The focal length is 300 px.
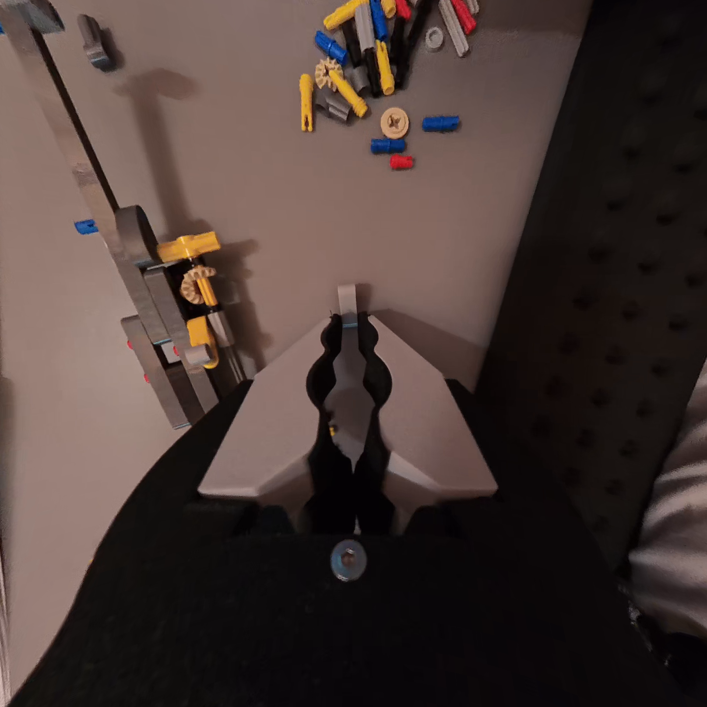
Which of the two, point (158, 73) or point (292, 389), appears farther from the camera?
point (158, 73)

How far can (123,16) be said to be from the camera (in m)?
0.13

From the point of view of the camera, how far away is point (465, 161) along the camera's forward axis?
0.14 metres

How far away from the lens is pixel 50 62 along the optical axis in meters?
0.10

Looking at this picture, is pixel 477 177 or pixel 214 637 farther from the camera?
pixel 477 177

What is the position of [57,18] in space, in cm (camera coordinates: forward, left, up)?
(10.1, 10.0, 11.4)

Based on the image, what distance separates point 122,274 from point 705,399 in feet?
0.90

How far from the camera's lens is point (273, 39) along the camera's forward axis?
132 millimetres

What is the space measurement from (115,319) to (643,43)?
10.37 inches

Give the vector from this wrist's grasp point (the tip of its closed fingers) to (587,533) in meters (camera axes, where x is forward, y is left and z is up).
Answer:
(-0.096, -0.045, -0.049)

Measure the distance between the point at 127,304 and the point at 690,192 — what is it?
0.26m

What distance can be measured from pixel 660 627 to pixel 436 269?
20.0 centimetres

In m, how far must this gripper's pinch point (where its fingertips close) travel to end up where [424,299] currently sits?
0.04

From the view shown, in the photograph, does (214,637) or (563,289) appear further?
(563,289)

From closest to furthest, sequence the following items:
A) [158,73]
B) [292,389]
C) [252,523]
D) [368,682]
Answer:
1. [368,682]
2. [252,523]
3. [292,389]
4. [158,73]

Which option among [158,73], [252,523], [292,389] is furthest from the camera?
[158,73]

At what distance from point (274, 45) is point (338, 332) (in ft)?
0.43

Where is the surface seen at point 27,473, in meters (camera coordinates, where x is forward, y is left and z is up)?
(0.158, 0.174, -0.064)

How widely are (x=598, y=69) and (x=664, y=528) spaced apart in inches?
8.43

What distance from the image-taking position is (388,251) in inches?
5.84

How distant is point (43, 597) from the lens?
0.558ft

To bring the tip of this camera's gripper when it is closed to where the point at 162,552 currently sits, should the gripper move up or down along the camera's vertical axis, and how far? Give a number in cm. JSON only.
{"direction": "down", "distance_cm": 5.1}

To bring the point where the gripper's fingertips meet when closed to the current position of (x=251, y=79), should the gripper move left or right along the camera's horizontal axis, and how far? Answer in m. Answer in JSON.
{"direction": "left", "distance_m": 0.046}

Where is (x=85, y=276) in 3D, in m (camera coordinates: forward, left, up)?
(0.144, 0.130, 0.037)

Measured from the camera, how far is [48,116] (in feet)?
0.34

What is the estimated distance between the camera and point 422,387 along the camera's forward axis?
94mm

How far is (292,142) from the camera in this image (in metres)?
0.14
